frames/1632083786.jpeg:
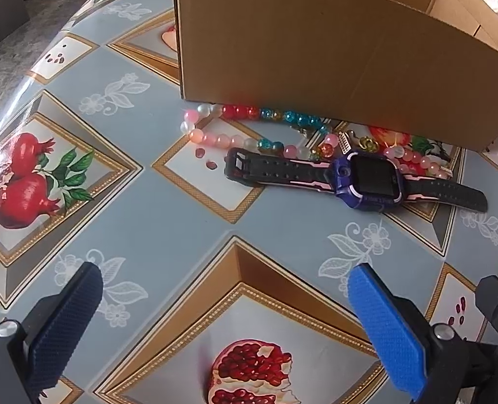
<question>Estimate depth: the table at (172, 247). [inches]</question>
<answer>6.9 in</answer>
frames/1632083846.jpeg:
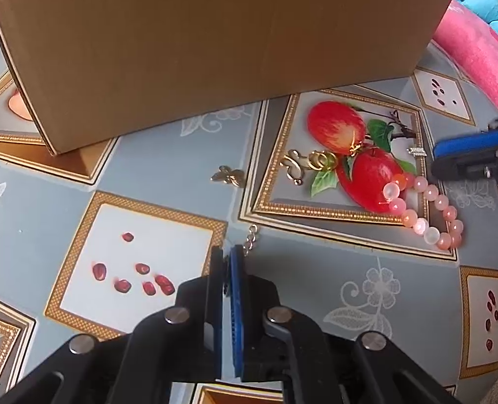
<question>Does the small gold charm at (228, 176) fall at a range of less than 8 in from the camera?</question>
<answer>yep</answer>
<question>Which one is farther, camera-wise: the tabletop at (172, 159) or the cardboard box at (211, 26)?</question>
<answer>the tabletop</answer>
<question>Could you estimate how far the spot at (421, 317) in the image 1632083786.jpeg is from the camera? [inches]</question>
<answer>3.1 in</answer>
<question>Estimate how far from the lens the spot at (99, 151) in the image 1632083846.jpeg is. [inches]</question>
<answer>6.1 in</answer>
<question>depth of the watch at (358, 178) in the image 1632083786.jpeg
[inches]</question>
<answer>7.8 in</answer>
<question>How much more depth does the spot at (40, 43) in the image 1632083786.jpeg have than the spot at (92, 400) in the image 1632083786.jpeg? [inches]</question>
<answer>31.8 in</answer>
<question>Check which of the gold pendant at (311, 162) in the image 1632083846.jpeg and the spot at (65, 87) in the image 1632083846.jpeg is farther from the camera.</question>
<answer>the gold pendant at (311, 162) in the image 1632083846.jpeg</answer>
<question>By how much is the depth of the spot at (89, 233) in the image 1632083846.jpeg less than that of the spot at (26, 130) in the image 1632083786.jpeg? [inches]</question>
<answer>2.6 in</answer>
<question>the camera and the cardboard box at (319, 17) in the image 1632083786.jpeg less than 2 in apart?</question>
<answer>nope</answer>
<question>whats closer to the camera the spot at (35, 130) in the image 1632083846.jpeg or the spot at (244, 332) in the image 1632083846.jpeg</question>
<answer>the spot at (244, 332) in the image 1632083846.jpeg</answer>
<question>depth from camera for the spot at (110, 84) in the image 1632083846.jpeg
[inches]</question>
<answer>5.1 in</answer>
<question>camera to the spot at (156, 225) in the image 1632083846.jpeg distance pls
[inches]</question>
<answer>5.5 in</answer>
